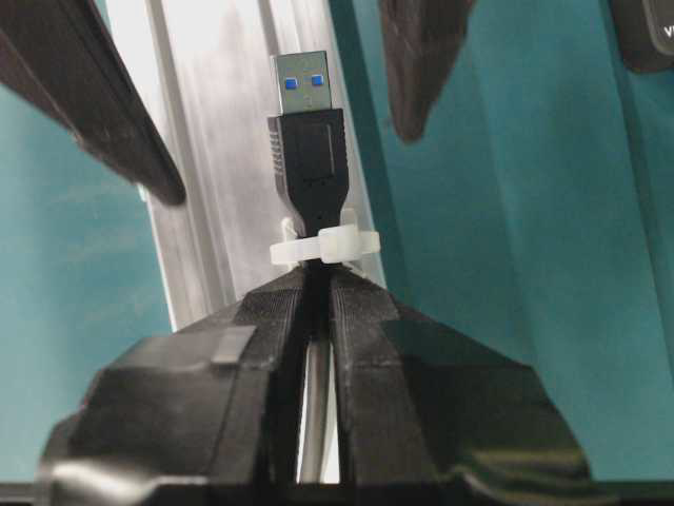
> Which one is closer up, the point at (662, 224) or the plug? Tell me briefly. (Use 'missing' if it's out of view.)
Looks like the plug.
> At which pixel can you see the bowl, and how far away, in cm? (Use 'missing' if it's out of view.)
missing
